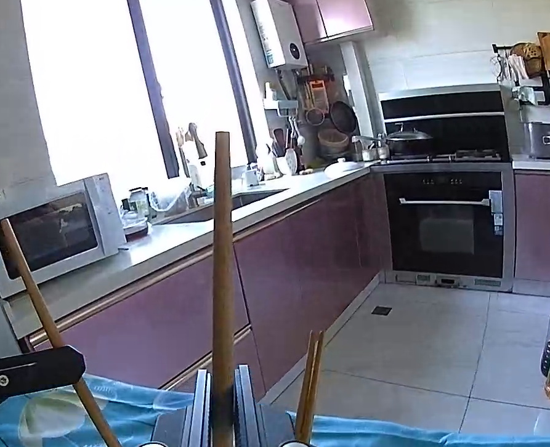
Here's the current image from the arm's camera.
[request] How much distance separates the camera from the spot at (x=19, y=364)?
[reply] The camera is separated from the spot at (x=19, y=364) by 0.13 metres.
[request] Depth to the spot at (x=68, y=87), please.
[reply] The depth of the spot at (x=68, y=87) is 1.45 metres.
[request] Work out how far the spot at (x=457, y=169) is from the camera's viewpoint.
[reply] The estimated depth of the spot at (x=457, y=169) from the camera is 2.07 metres.
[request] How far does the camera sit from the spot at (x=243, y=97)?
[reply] In camera coordinates, the spot at (x=243, y=97) has a depth of 2.50 metres.
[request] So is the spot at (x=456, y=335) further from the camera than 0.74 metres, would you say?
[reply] yes
